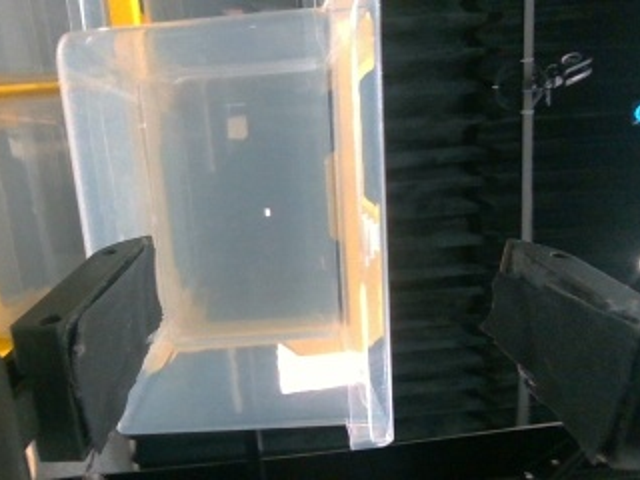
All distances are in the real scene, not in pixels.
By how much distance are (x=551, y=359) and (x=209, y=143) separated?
15.9 centimetres

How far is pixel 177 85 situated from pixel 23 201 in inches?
3.61

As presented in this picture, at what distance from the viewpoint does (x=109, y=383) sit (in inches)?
2.90

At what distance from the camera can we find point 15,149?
0.19m

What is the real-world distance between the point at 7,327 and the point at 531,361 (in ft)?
0.74

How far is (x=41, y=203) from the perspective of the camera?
193 mm

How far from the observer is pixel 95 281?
0.07 meters

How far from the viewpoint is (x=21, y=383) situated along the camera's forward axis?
6.0 cm

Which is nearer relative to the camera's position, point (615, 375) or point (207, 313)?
point (615, 375)

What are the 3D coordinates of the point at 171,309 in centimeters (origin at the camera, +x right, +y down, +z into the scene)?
(-7.3, 3.4, 20.8)

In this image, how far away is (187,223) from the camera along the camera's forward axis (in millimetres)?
203

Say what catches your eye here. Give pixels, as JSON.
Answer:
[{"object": "clear drawer", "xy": [239, 201]}]

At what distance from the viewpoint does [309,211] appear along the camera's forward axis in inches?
8.19

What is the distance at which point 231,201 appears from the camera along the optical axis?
0.20 meters

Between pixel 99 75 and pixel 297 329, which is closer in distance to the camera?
pixel 99 75

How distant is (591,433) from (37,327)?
0.09 m

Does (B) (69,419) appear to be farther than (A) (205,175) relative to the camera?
No

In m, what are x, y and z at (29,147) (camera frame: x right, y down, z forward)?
(-0.133, -0.043, 0.187)
